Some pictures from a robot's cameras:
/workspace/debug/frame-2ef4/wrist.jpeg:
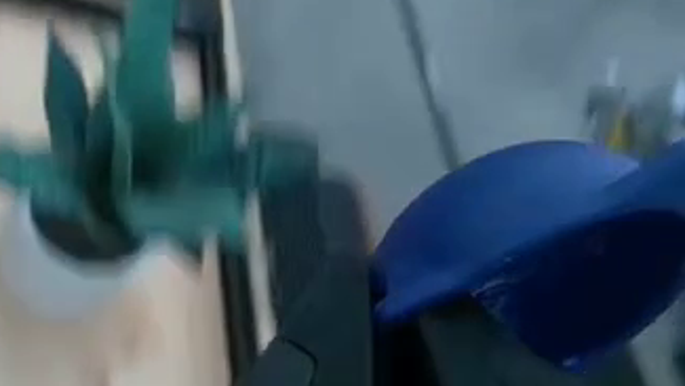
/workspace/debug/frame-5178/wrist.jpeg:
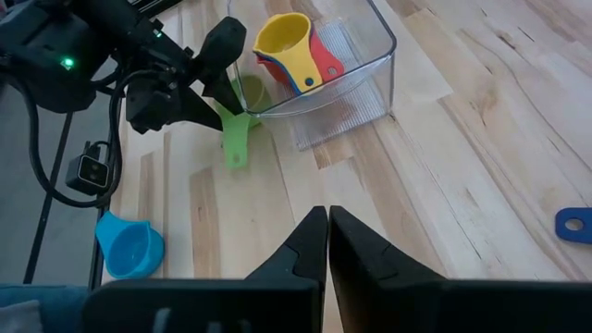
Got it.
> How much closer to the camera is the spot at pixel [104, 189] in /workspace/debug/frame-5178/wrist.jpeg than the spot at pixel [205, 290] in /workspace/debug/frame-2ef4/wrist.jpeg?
9 centimetres
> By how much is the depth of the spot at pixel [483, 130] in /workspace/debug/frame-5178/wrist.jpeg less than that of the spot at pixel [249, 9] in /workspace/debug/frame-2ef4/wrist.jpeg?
185 centimetres
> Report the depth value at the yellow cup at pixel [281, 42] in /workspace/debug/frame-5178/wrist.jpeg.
about 38 centimetres
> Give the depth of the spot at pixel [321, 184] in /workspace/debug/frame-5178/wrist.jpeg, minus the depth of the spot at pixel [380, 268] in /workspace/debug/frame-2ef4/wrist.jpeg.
24 centimetres
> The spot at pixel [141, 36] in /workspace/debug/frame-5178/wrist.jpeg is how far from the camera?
about 30 centimetres
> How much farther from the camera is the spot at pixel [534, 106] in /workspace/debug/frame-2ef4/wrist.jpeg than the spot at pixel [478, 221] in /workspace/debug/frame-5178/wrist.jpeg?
263 centimetres
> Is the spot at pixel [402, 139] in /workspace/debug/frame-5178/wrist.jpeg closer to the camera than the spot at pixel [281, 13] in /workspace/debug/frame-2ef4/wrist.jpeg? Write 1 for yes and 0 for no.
1
